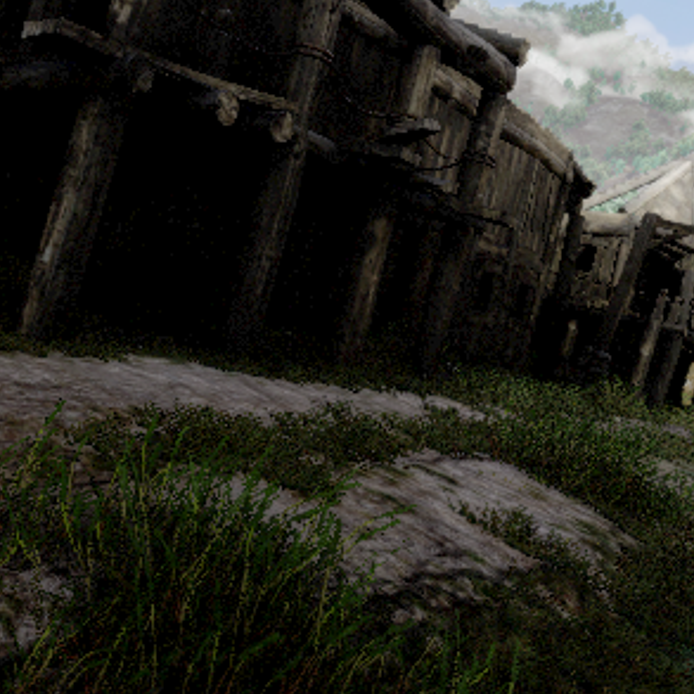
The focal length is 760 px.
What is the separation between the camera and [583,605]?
4.34 meters

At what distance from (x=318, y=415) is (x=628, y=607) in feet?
8.10

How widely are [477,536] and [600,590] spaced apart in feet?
2.23

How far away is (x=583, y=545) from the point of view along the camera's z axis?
526 centimetres

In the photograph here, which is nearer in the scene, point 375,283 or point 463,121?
point 375,283

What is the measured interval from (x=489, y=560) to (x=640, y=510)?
2.67 m

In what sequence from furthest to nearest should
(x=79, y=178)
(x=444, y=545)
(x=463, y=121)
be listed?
(x=463, y=121) > (x=79, y=178) > (x=444, y=545)

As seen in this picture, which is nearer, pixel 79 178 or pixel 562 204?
pixel 79 178

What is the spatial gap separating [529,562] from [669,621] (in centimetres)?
72

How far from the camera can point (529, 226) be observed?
19.8 metres

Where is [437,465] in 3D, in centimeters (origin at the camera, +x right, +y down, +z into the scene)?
(65, 90, 621)

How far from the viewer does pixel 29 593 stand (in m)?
2.44

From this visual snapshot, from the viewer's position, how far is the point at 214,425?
4673 millimetres

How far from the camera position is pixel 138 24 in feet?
20.1

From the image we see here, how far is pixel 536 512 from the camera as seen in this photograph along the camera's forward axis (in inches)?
225

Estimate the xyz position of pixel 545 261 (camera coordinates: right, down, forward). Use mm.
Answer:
(5060, -2336, 21360)

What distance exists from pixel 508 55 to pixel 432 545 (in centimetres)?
961

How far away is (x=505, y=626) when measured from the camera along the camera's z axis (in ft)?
12.0

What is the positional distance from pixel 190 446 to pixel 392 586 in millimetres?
1321

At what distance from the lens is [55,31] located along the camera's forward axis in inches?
210

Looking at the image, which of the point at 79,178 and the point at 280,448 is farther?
the point at 79,178

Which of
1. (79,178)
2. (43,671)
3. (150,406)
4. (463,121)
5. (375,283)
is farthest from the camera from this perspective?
(463,121)

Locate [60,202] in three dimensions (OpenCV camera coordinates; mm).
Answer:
(-2441, -1236, 6067)
